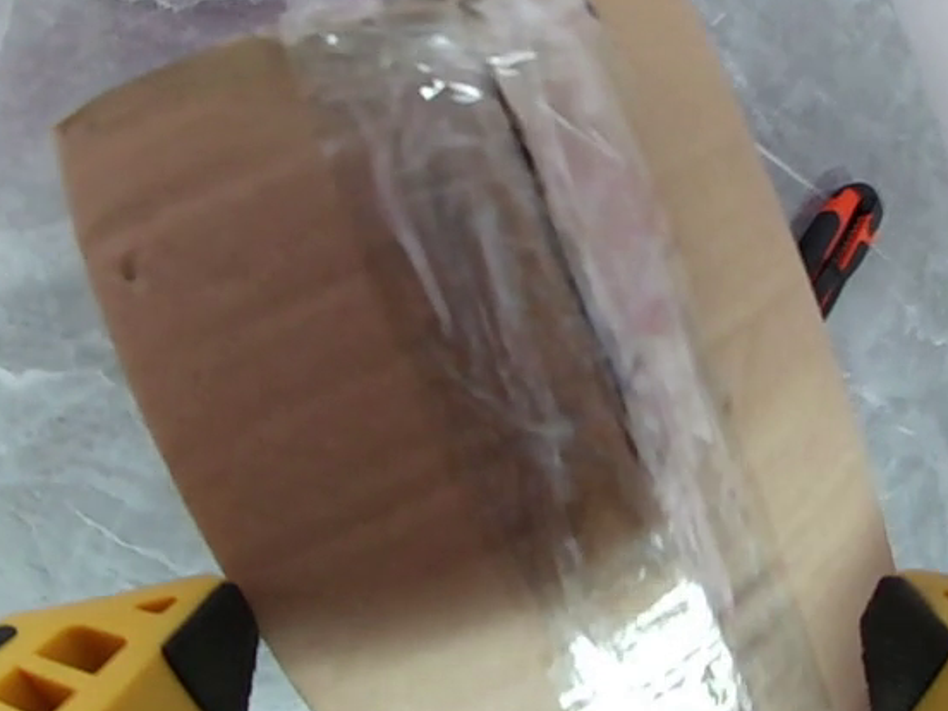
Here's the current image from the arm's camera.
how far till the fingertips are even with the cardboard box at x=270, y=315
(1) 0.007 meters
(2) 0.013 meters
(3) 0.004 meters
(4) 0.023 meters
(4) 0.023 meters
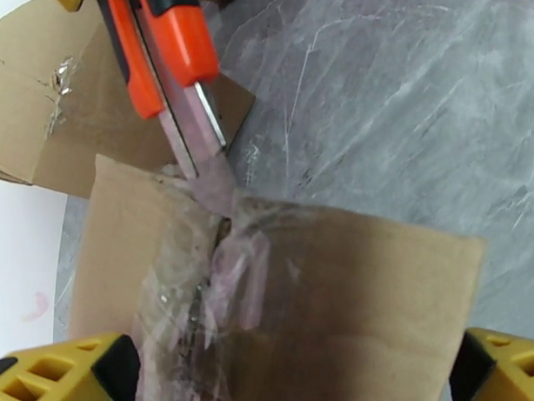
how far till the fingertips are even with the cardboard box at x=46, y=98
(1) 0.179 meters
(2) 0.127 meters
(2) 0.127 meters
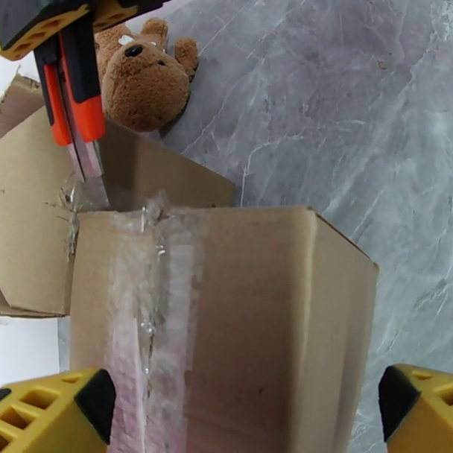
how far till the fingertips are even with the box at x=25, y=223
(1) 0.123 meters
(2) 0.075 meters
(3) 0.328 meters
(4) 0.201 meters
(2) 0.075 meters
